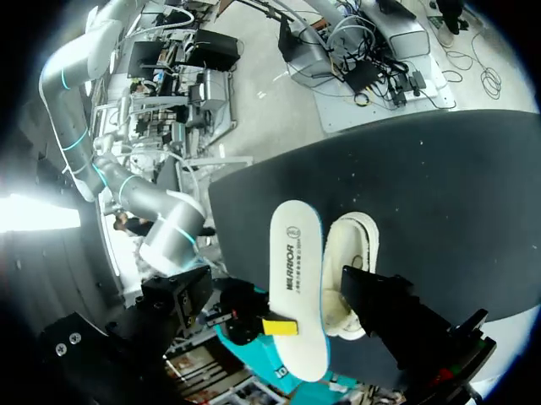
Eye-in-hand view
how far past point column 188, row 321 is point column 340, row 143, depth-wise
~0.203 meters
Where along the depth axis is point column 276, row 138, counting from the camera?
~1.325 meters
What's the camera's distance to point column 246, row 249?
~0.543 meters
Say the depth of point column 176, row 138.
~2.522 meters
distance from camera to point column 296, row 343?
~0.168 meters
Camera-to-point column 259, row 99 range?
~1.370 meters
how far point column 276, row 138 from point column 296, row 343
~1.354 meters
